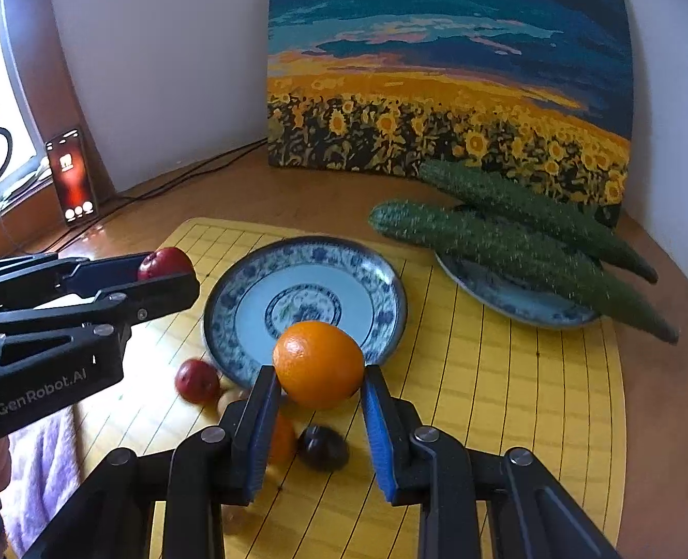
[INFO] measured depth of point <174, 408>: 18.3 cm.
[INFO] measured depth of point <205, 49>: 35.8 cm.
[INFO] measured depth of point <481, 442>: 16.1 cm.
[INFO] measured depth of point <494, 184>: 27.0 cm.
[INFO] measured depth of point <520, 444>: 15.5 cm.
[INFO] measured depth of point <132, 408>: 18.0 cm.
